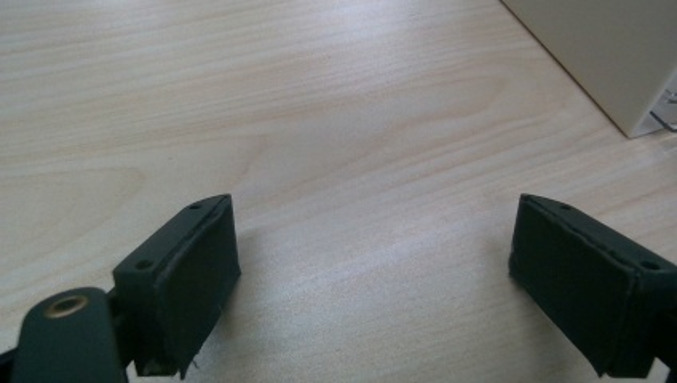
So how far away from us is the point at 425,249 in this picture? Report lengths in centimeters. about 13.3cm
Which is at less depth: the point at 342,337 or the point at 628,200? the point at 342,337
closest to cam between the point at 650,300 and the point at 273,165? the point at 650,300
Estimate the distance that separates the point at 329,265 and the point at 141,224. Report lengths in centimeters. about 8.0cm
Compute the norm of the vector from the point at 342,337 to the point at 650,300. Report lengths in centimeters. about 8.4cm
depth of the point at 329,265
Report lengths in centimeters. about 13.1cm
Give the 3D distance separating the point at 273,165 and the point at 628,200. Report lengths in centimeters. about 15.0cm
